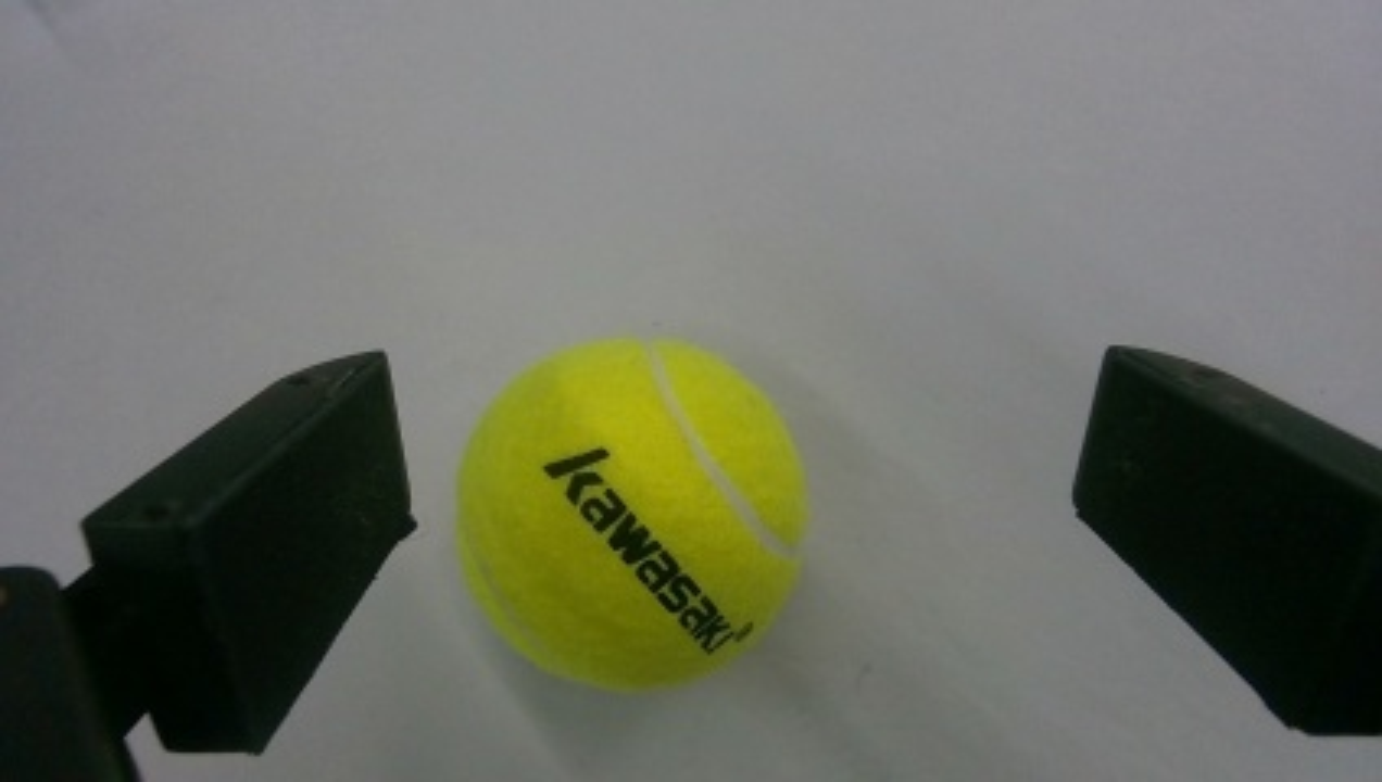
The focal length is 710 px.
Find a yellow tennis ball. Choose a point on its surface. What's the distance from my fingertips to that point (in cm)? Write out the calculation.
Where the fingertips would meet: at (745, 431), depth ≈ 11.2 cm
Yellow tennis ball: at (630, 529), depth ≈ 10.6 cm
Forward = object depth - fingertip depth = 10.6 - 11.2 = -0.6 cm
Right of the fingertips ≈ -1.8 cm
Down from the fingertips ≈ 1.4 cm
Total distance = √(forward² + right² + down²) = √((-0.6)² + (-1.8)² + 1.4²) = 2.4 cm
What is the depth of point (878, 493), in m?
0.170
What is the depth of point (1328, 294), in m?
0.184
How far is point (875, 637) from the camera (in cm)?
15.5
